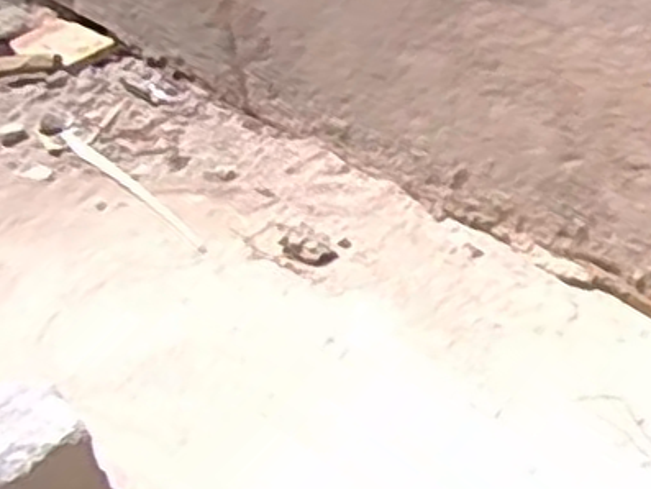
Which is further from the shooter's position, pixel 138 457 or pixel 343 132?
pixel 343 132

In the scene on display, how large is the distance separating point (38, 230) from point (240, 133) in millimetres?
280

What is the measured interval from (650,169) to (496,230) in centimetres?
19.1

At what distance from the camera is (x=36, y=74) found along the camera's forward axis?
143.4 centimetres

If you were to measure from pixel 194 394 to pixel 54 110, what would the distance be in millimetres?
575

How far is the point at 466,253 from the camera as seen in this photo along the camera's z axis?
1.078 m

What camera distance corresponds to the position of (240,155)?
49.32 inches

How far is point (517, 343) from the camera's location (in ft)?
3.145

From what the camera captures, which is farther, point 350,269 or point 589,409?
point 350,269

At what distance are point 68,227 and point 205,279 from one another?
179 mm

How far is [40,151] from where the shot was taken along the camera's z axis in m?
1.247

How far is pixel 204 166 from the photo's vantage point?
1.228 m

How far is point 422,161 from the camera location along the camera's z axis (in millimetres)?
1141

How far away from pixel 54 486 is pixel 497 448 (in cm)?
38.4

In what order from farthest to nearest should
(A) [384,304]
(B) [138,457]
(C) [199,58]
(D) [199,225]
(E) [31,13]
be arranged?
(E) [31,13]
(C) [199,58]
(D) [199,225]
(A) [384,304]
(B) [138,457]

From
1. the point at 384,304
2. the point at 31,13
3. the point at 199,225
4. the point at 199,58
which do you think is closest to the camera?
the point at 384,304

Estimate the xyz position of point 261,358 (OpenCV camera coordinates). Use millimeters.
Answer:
(-54, 96, 938)

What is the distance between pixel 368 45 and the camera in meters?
1.143

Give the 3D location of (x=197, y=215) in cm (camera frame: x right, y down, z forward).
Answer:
(-13.2, -3.0, 114.9)

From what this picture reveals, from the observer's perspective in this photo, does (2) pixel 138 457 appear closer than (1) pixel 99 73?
Yes

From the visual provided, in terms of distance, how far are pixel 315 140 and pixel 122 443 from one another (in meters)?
0.521

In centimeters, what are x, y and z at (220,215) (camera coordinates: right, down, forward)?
(-10.8, -3.0, 114.7)

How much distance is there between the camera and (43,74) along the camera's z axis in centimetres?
142.1
